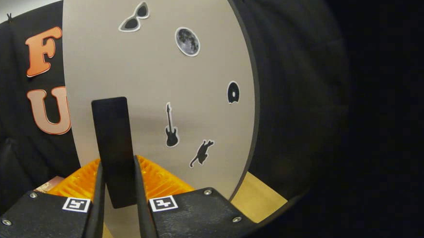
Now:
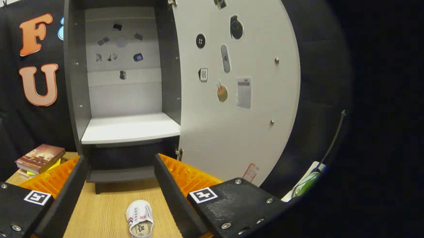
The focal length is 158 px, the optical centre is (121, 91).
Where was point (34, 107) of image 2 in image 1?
[46, 136]
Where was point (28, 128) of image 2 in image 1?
[42, 156]
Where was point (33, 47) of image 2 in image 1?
[41, 66]
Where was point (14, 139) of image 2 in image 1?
[26, 167]
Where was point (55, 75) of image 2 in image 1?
[66, 100]
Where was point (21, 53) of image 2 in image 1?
[28, 74]
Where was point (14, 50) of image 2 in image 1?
[20, 70]
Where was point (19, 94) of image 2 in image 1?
[28, 120]
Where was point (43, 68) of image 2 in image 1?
[54, 91]
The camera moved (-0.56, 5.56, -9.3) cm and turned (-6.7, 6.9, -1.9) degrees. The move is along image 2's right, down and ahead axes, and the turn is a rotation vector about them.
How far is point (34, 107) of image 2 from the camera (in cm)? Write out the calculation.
Match in image 1: (46, 136)
Lens distortion: too large to triangulate
Estimated depth ≈ 85.2 cm
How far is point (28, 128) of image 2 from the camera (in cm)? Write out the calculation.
Match in image 1: (42, 156)
Lens distortion: too large to triangulate
Estimated depth ≈ 87.9 cm
